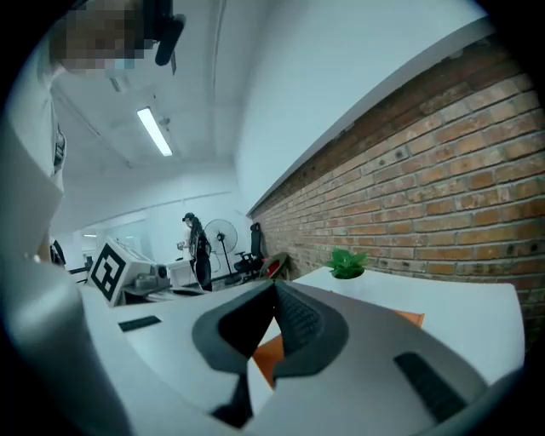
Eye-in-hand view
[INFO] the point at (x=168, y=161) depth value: 2.6 metres.
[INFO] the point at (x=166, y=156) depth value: 2.5 metres.
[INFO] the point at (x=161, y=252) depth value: 2.3 metres.
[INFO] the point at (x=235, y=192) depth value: 3.2 metres.
